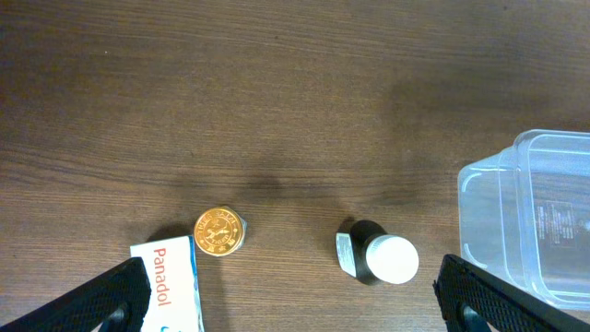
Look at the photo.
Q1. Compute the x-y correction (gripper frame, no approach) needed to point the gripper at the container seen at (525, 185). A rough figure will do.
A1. 0.17 metres right, 0.04 metres down.

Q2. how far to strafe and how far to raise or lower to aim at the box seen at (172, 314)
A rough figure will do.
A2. 0.10 metres left, 0.15 metres down.

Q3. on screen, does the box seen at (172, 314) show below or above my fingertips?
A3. Below.

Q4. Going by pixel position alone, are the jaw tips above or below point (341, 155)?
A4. Below.

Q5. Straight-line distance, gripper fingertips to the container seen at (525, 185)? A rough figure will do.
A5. 0.22 metres.

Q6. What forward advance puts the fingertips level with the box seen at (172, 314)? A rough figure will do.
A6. 0.10 metres.

